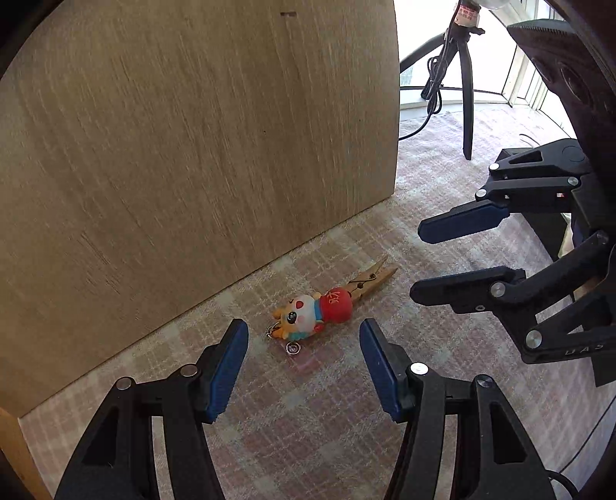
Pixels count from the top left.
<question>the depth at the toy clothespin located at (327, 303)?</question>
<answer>The toy clothespin located at (327, 303) appears at a camera distance of 124 millimetres.</answer>
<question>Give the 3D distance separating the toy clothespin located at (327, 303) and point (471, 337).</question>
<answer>The 3D distance between the toy clothespin located at (327, 303) and point (471, 337) comes to 110 millimetres.</answer>
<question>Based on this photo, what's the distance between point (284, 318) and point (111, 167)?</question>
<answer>The segment joining point (284, 318) and point (111, 167) has a length of 112 millimetres.</answer>
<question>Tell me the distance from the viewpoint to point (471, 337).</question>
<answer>Point (471, 337) has a depth from the camera of 130 millimetres.</answer>
